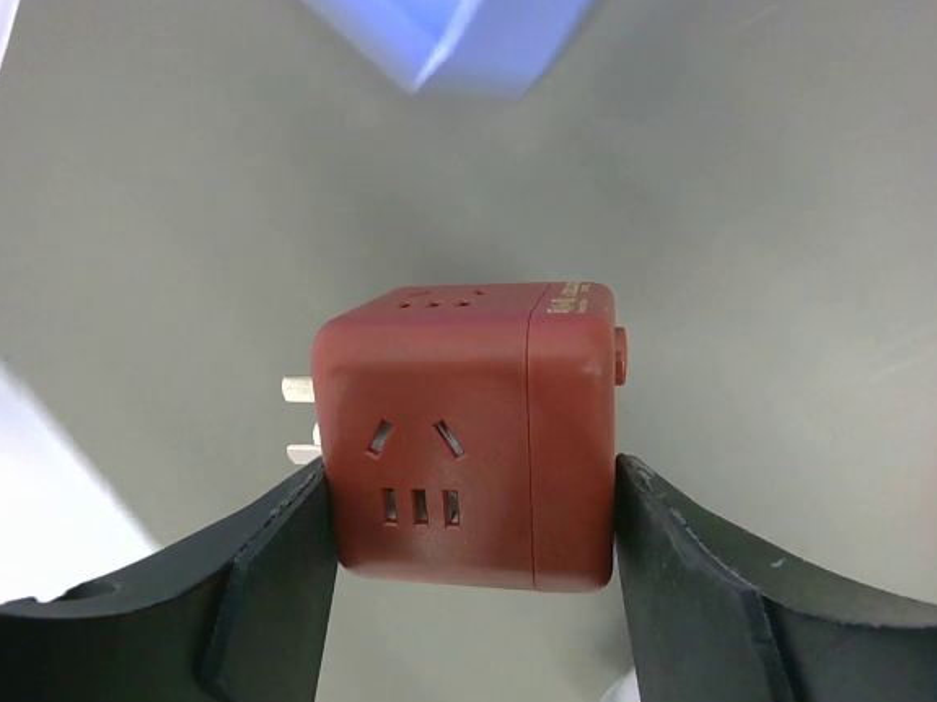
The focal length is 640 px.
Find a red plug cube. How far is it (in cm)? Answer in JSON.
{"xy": [466, 396], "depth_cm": 11.3}
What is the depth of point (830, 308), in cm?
19.6
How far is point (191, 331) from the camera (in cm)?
31.2
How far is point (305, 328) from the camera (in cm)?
28.2
